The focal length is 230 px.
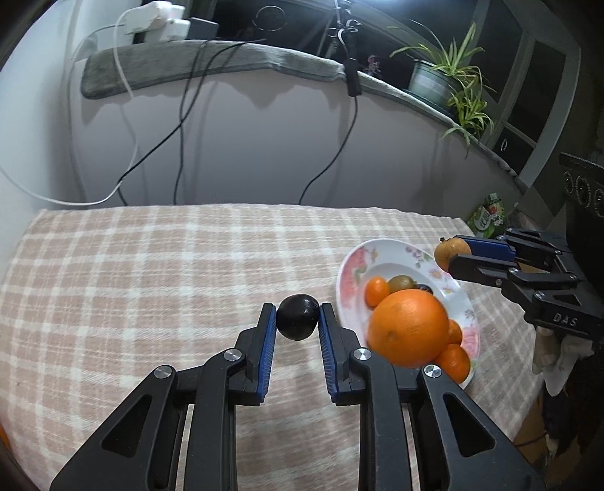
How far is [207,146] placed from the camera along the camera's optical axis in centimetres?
34.7

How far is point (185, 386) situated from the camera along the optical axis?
0.064m

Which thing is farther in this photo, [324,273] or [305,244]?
[305,244]

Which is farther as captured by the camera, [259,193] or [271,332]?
[259,193]

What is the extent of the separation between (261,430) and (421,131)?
57.2cm

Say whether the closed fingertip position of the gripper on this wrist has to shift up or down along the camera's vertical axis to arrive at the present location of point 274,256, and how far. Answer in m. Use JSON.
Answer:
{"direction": "up", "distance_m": 0.029}

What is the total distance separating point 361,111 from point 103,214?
17.27 inches

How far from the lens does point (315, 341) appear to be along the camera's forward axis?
182 millimetres

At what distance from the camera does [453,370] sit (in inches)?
5.22

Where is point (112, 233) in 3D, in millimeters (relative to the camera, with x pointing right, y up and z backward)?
(-198, 19, -190)

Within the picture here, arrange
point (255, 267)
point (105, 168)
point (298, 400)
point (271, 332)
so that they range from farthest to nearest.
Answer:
point (105, 168), point (255, 267), point (298, 400), point (271, 332)

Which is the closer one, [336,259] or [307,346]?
[307,346]

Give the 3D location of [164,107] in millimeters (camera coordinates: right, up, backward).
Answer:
(-208, 225, -269)

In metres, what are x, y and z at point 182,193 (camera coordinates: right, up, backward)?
(-0.225, 0.111, -0.403)

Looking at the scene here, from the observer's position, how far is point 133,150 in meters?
0.300

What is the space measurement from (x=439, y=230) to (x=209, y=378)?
0.440 metres

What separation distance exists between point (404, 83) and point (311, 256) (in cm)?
120.2

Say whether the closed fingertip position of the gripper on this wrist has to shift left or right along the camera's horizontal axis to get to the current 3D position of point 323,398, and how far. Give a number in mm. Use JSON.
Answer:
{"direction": "right", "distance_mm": 20}

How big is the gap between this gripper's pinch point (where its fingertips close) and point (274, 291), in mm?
76

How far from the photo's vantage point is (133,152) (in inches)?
11.89

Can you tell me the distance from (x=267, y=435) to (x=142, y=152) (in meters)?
0.431

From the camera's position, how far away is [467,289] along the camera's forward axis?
28.2cm

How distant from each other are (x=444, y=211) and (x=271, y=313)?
2.505 feet

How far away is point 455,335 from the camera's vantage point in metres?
0.166

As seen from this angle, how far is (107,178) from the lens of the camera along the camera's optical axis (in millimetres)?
313

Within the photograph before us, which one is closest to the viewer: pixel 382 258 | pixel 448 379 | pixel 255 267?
pixel 448 379

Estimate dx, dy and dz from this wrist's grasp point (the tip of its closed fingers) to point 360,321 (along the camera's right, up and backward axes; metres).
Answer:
(0.053, -0.025, -0.055)
